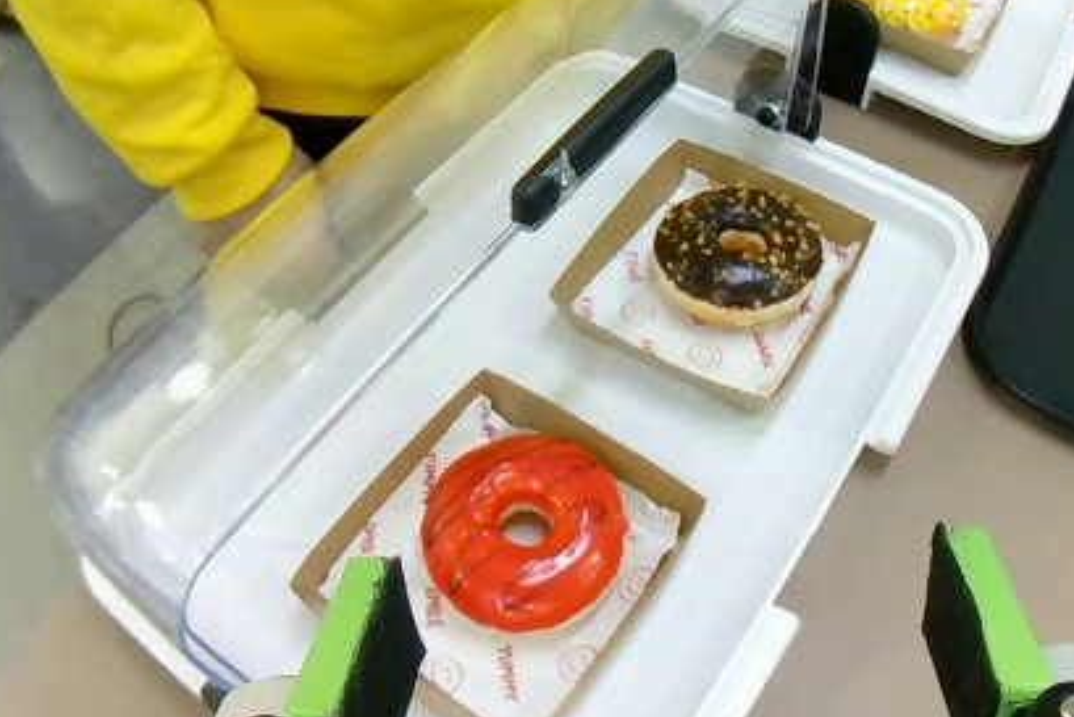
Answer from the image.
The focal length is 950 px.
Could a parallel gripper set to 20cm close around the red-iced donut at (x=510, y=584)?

Yes.

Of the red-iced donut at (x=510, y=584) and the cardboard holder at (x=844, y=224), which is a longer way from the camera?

The cardboard holder.

